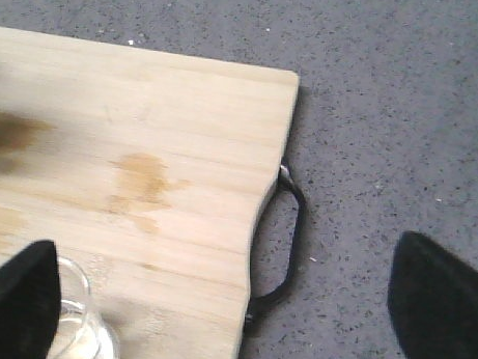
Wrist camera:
Should the TCP slide left or right to align with the black loop handle @ (259, 305)? Use a full sentence.
Relative to my fingers, the black loop handle @ (259, 305) is on my right.
Up or down, and how much, to bring the fingers in line with the black loop handle @ (259, 305) in the wrist camera picture? A rough figure will do. Use a full sentence.
The end-effector-frame vertical offset from the gripper line to the black loop handle @ (259, 305) comes out to 11 cm down.
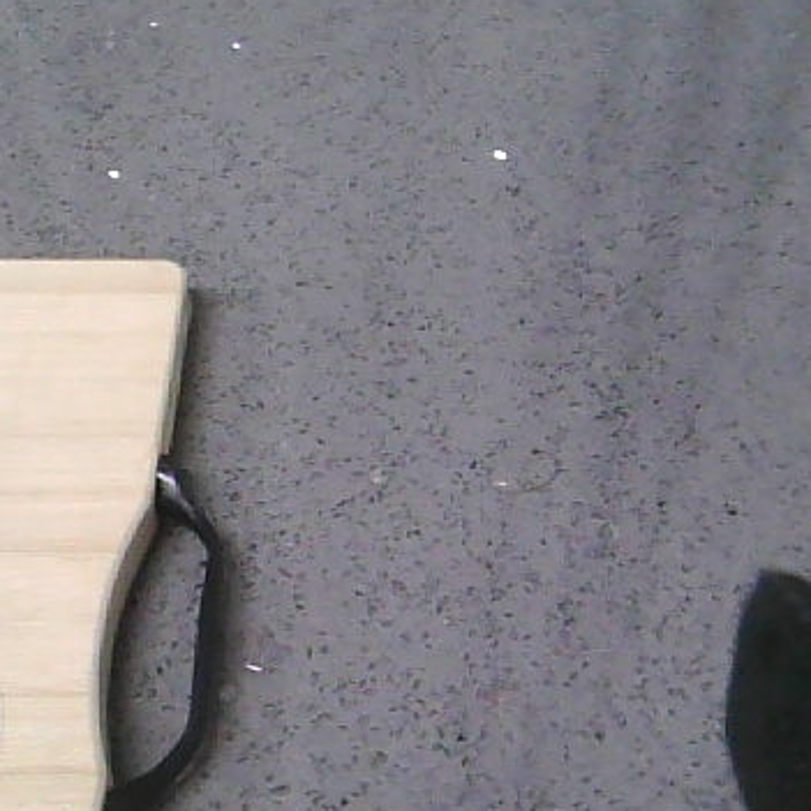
Should the TCP slide left or right to align with the black loop handle @ (130, 800)? Use a full sentence.
Relative to my fingers, the black loop handle @ (130, 800) is on my left.
Up or down, and how much, to bring the fingers in line with the black loop handle @ (130, 800) in the wrist camera picture? A rough figure will do. Use a full sentence.
The end-effector-frame vertical offset from the gripper line to the black loop handle @ (130, 800) comes out to 12 cm down.
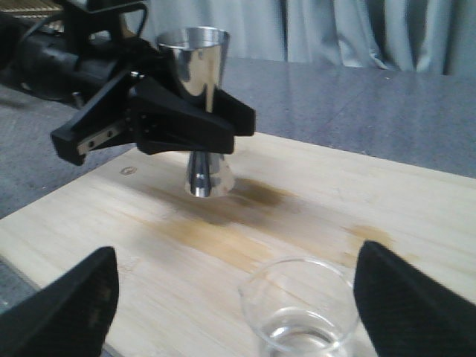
Should the TCP slide left or right to align with the jigger @ (194, 50)? Use a full sentence.
Relative to my fingers, the jigger @ (194, 50) is on my left.
Up or down, and how much, to bring the fingers in line with the jigger @ (194, 50) in the wrist camera picture? A rough figure will do. Use a full sentence.
The end-effector-frame vertical offset from the gripper line to the jigger @ (194, 50) comes out to 6 cm up.
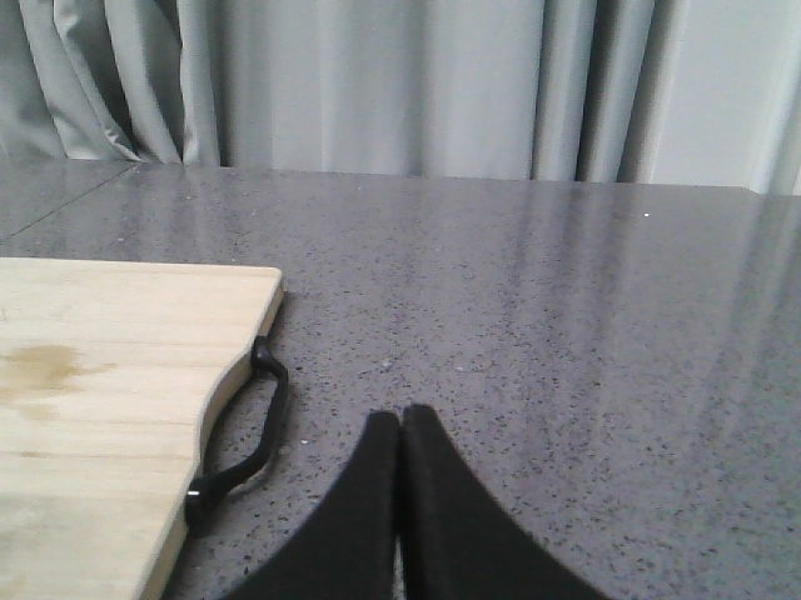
Should the TCP slide left or right to align with the black loop handle @ (207, 490)? Use a full sentence.
Relative to my fingers, the black loop handle @ (207, 490) is on my left.
Up or down, and how much, to bring the fingers in line with the black loop handle @ (207, 490) in the wrist camera picture? A rough figure will do. Use a full sentence.
The end-effector-frame vertical offset from the gripper line to the black loop handle @ (207, 490) comes out to 7 cm down.
